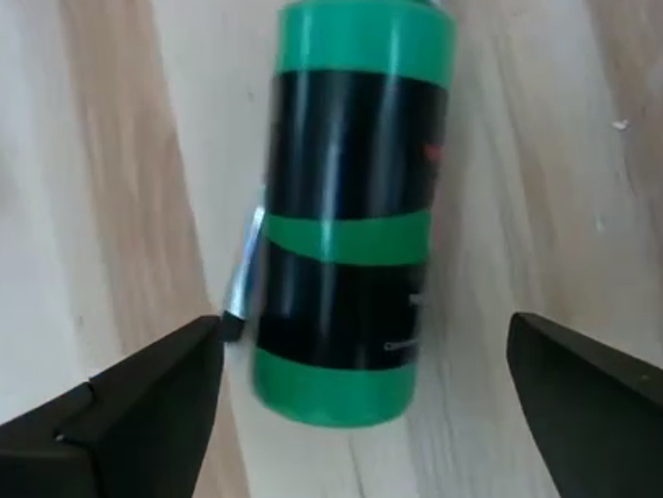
In the actual world, the green bottle at <349, 228> is how far from the spot at pixel <277, 344>? [millimetres] -> 26 millimetres
Is the distance from the camera to the spot at pixel <272, 15> smaller than the distance from the camera to the green bottle at <349, 228>? -> no
Estimate depth: the spot at pixel <418, 74>. [millimetres] -> 92 millimetres
